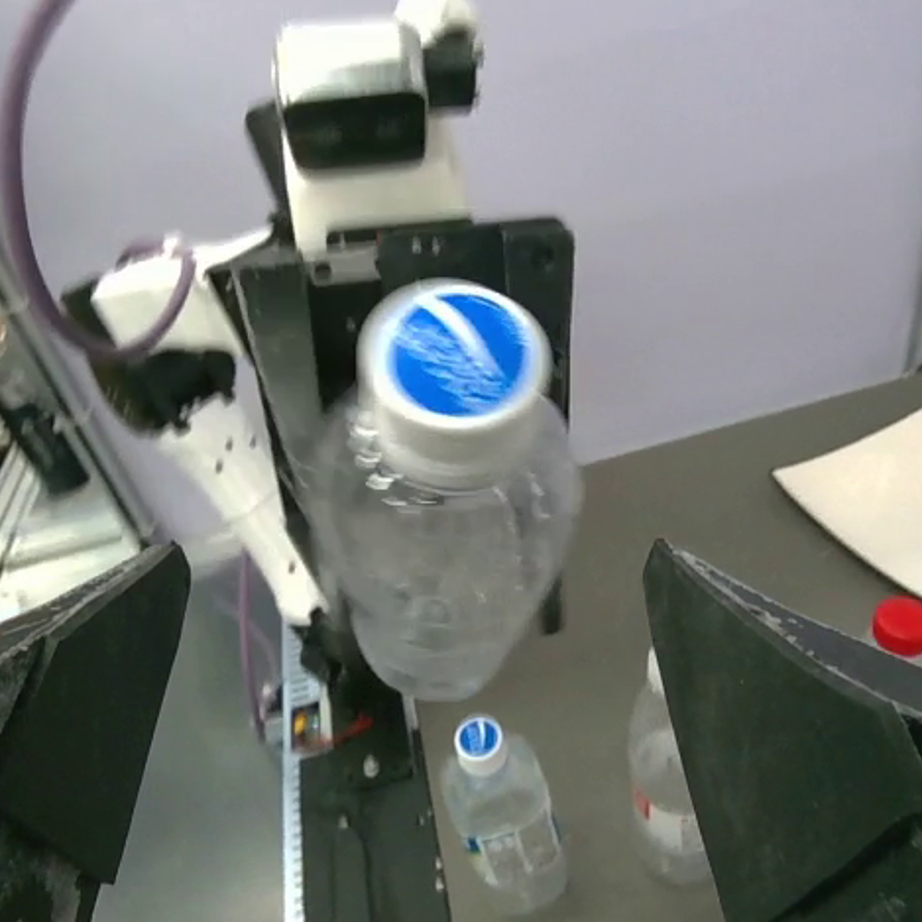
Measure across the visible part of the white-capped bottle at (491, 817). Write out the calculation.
Real span ~ 6.3 cm
Endpoints: (456, 831), (549, 796)
Apparent span = sqrt((549 - 456)**2 + (831 - 796)**2) = 99 px
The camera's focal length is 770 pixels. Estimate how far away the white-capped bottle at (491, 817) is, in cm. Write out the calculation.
Depth = focal length * real span / apparent span = 770 * 6.3 / 99 = 49.0 cm
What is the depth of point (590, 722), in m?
0.680
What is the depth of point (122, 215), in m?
0.746
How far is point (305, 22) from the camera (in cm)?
67.8
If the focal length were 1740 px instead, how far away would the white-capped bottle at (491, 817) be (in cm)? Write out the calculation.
Depth = focal length * real span / apparent span = 1740 * 6.3 / 99 = 110.7 cm
